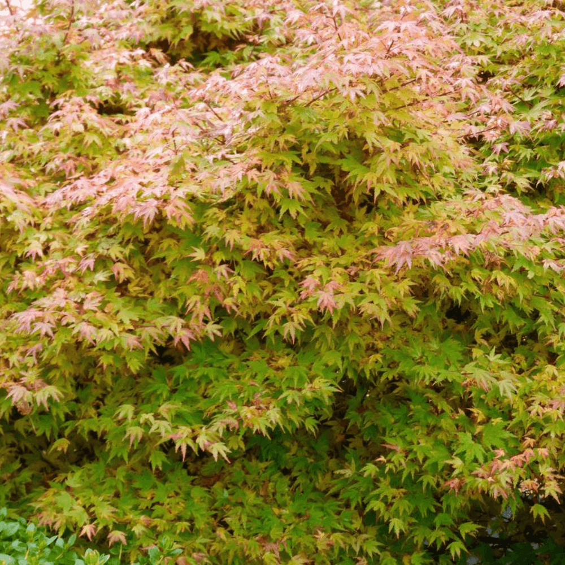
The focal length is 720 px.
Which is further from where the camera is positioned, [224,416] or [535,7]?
[535,7]

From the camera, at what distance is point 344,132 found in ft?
14.5

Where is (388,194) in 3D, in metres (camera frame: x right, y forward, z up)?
(0.70, 4.75, 0.58)

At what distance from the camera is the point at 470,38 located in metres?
5.80

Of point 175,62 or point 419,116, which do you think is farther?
point 175,62

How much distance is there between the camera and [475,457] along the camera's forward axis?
4520 mm

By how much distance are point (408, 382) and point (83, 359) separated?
215cm

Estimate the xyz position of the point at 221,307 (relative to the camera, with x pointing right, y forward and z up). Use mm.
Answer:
(-409, 4809, -164)

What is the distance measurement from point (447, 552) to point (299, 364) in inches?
85.0

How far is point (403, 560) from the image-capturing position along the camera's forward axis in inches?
189

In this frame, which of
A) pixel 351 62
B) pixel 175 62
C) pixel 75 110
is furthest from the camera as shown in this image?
pixel 175 62

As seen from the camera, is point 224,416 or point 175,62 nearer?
point 224,416

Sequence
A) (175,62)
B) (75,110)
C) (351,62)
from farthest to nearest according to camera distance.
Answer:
(175,62), (75,110), (351,62)

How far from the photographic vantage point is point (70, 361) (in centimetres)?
467

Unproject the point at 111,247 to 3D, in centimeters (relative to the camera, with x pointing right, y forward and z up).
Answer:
(-112, 470, 23)

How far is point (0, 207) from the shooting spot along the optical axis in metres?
4.82

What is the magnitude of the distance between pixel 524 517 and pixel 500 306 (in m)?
2.19

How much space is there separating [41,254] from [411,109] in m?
2.61

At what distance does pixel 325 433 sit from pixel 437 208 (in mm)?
1732

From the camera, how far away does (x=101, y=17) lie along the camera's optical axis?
6.06 meters

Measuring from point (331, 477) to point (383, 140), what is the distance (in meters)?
2.29

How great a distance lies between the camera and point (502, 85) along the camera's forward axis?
18.2ft

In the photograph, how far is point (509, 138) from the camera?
543cm
